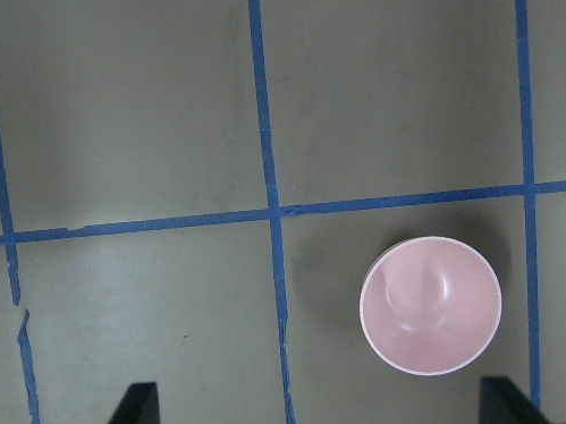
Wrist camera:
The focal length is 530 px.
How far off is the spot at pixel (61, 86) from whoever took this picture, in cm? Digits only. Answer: 46.2
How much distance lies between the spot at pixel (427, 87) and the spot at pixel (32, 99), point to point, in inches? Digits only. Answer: 13.8
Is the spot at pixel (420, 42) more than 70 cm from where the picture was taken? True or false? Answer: False
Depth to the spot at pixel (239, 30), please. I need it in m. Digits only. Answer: 0.460
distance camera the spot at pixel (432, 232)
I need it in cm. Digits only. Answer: 49.0
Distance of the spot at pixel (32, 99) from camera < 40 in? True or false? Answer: True
